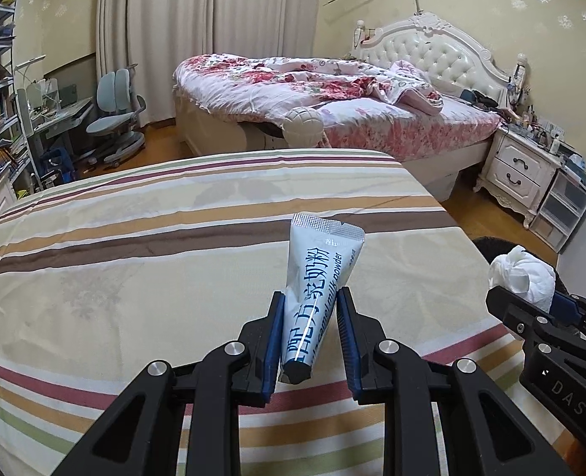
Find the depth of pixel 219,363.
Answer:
About 69mm.
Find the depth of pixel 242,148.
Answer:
About 834mm.
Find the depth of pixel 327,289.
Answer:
About 103mm.
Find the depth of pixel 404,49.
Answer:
About 1820mm.
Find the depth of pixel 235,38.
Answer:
About 2096mm.
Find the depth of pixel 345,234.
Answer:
About 140mm.
